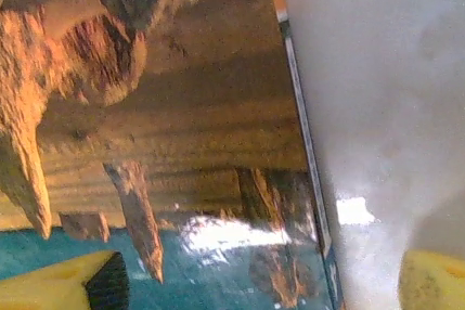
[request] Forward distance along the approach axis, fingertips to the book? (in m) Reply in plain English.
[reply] 0.025 metres forward.
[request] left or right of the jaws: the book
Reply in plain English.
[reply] I'd say left.
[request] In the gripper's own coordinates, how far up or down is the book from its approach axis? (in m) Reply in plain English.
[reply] Offset is 0.030 metres up.
